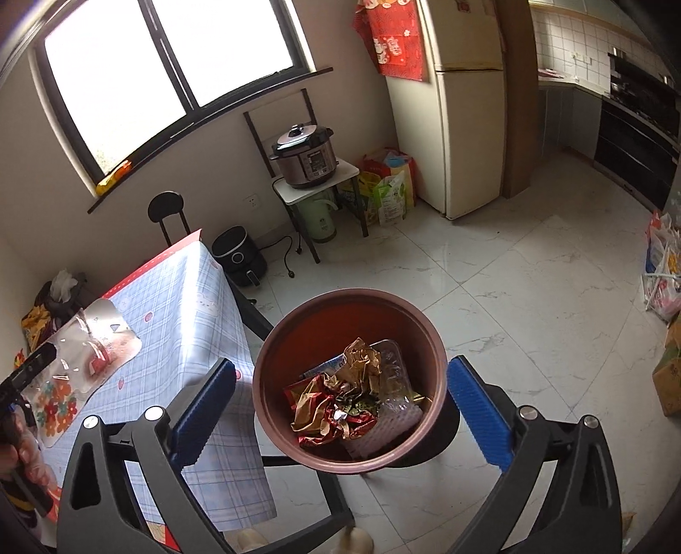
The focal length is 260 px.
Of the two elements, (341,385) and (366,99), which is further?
(366,99)

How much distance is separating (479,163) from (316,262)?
1.079m

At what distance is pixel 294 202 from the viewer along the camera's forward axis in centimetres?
115.4

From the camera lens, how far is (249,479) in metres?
0.252

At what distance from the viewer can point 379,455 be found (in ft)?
1.021

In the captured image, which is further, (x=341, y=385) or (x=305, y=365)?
(x=305, y=365)

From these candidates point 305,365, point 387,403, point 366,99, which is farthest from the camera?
point 366,99

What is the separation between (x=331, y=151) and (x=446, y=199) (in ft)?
2.210

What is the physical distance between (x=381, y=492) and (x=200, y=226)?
161.3cm

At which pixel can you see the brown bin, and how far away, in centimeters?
(353, 307), 39.5 centimeters

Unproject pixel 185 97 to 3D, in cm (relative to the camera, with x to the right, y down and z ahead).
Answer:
(-83.0, -100.4, 96.7)

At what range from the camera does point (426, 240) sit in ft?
4.495

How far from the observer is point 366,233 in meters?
1.492

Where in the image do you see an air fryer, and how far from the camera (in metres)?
(238, 255), 1.345 metres

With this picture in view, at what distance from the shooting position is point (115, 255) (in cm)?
116.8

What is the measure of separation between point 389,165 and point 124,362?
151.1 centimetres

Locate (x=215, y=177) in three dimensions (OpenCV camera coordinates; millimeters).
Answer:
(-686, -588, 1251)

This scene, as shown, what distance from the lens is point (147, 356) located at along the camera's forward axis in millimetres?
382

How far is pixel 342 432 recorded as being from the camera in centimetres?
30.5
